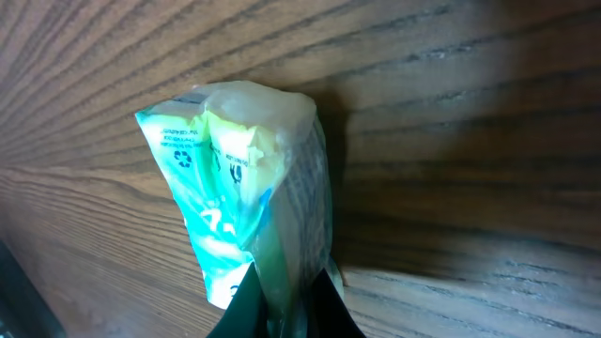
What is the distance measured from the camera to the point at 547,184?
6.0cm

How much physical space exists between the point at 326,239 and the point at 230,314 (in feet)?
0.117

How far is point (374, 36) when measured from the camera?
0.065 metres

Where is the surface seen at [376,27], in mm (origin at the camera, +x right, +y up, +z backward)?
(17, 30, -64)

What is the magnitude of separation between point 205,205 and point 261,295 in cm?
3.0

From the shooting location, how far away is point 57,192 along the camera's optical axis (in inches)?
8.18

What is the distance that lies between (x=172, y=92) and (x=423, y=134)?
0.272ft

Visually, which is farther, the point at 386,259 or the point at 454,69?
the point at 386,259

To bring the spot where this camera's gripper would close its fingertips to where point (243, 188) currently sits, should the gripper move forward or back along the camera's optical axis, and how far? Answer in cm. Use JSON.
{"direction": "back", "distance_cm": 2.7}

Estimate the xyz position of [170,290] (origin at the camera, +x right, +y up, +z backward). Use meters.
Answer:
(-0.075, -0.072, -0.179)

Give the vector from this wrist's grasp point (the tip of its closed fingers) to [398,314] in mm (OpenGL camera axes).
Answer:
(32, -11, 0)

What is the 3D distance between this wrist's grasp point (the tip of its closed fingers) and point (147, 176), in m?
0.085

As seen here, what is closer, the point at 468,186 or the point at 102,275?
the point at 468,186

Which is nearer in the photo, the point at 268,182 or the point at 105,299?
the point at 268,182

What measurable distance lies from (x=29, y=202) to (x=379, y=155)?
0.991 feet

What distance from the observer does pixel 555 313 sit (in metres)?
0.070

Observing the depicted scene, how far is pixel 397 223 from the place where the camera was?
0.268 feet

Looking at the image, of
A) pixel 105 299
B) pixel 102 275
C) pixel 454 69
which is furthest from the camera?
pixel 105 299

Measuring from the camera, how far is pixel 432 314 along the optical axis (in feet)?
0.289

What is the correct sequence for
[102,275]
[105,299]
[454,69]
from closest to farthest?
[454,69]
[102,275]
[105,299]

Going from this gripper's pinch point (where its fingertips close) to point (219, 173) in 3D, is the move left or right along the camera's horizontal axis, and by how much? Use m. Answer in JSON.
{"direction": "left", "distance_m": 0.019}

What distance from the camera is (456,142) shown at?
66 millimetres

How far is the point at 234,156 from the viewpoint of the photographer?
6.8 cm

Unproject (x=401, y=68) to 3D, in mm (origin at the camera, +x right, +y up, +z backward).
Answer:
(22, 21, -65)

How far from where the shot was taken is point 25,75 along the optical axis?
0.157 meters

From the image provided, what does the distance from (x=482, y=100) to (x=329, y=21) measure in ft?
0.120
